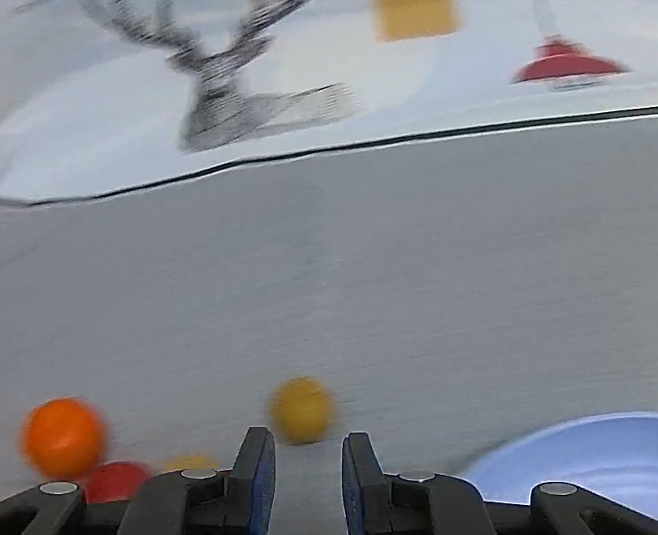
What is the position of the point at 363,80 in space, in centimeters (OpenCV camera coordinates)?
(2.5, -13.6, 45.1)

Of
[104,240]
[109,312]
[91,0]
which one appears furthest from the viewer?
[91,0]

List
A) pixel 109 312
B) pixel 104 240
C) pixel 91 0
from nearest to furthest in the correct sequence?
pixel 109 312 → pixel 104 240 → pixel 91 0

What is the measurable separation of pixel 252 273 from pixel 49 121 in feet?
0.879

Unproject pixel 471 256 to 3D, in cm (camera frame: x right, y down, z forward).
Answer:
(7.4, -0.6, 32.7)

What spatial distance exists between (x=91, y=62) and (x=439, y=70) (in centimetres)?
28.7

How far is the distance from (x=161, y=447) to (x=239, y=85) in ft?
0.965

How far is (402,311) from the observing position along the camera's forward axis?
0.312m

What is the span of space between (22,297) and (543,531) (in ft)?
1.157

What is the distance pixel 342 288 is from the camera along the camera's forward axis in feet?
1.079

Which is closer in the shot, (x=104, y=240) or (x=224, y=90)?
(x=104, y=240)

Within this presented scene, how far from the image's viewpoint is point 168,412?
0.295 metres

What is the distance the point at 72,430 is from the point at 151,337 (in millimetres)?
74

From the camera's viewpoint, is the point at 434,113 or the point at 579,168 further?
the point at 434,113

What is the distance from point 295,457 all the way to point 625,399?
0.148 meters

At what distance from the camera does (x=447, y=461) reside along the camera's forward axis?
0.256 m

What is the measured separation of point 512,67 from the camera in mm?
433

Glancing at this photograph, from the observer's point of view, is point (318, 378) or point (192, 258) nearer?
point (318, 378)

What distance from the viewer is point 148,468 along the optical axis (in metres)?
0.257

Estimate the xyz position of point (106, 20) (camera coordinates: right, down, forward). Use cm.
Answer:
(-18.2, -20.6, 48.0)

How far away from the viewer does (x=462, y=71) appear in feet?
1.444

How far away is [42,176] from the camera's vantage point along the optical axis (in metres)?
0.435

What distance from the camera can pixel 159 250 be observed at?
1.216ft
